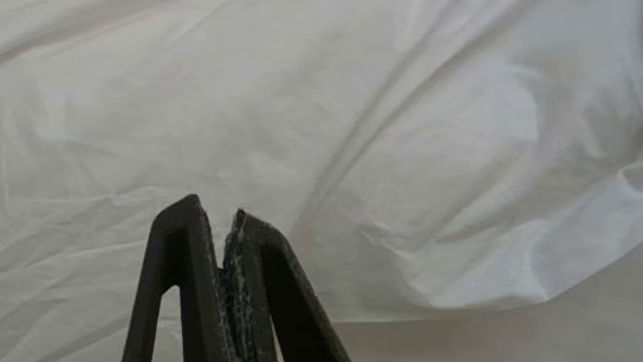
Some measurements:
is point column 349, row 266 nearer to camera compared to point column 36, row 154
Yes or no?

No.

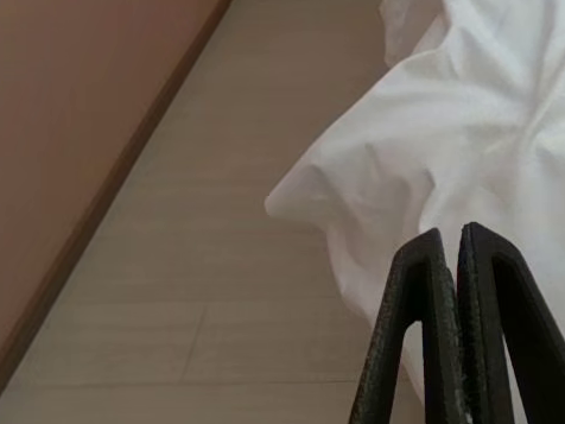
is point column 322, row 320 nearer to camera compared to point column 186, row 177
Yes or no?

Yes.

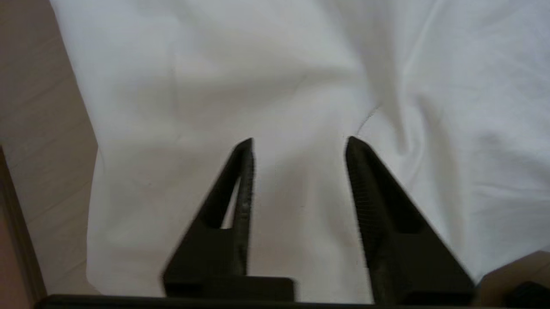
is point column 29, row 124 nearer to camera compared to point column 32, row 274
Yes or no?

No.

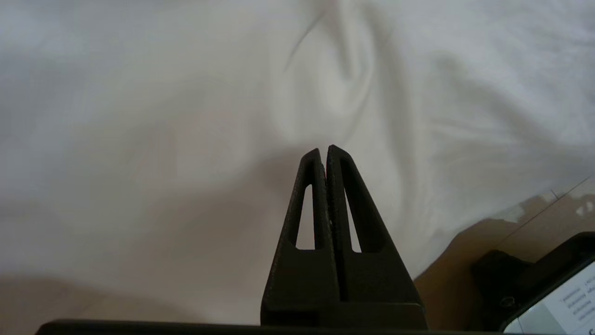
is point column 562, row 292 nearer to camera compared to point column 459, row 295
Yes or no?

Yes.

